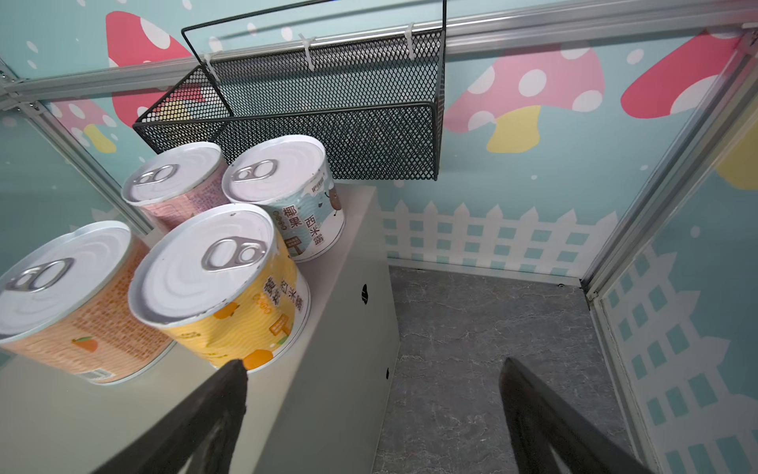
For this image, determine the depth of the pink-labelled can near 172,188.
Answer:
19.5 cm
gripper aperture needed for the yellow can near 219,287?
Answer:
9.5 cm
Say the depth of the white-blue can near 277,176.
Answer:
18.4 cm
How distant is the white-blue can near 277,176 from the yellow can near 219,287?
Answer:
8.2 cm
